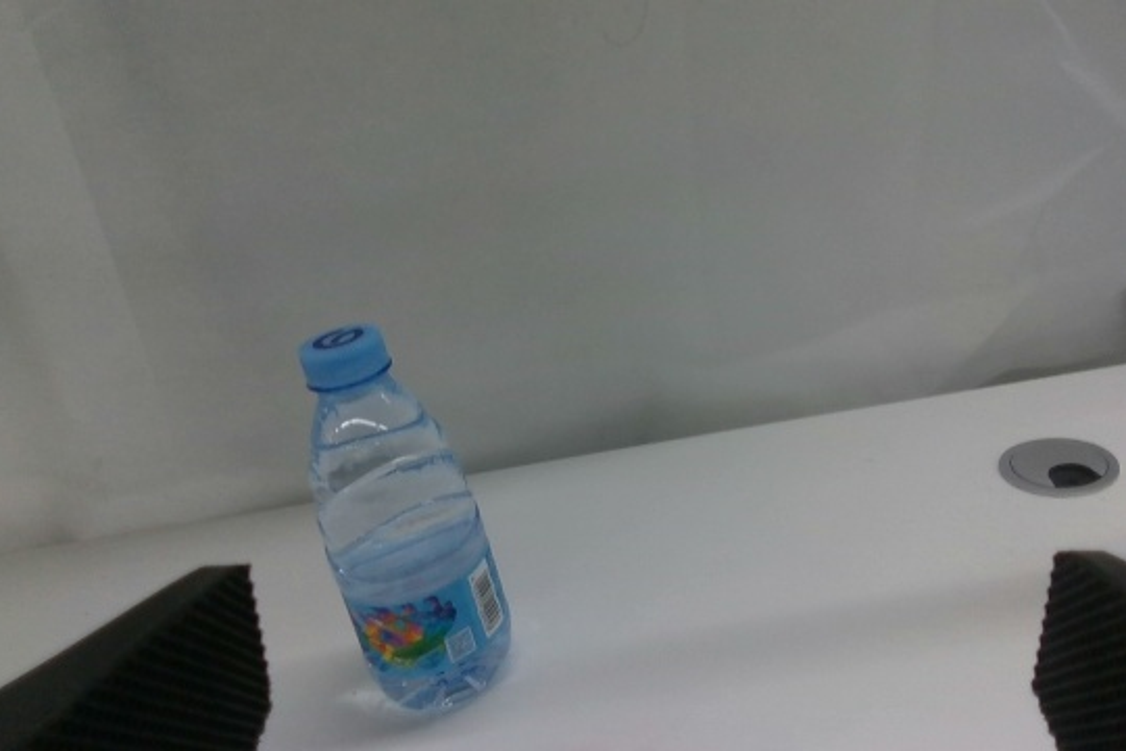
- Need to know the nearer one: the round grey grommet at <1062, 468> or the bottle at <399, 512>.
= bottle
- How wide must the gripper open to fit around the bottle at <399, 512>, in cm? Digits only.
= 6.0
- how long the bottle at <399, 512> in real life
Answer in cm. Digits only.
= 16.7
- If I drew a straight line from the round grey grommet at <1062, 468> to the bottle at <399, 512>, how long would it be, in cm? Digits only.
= 33.7
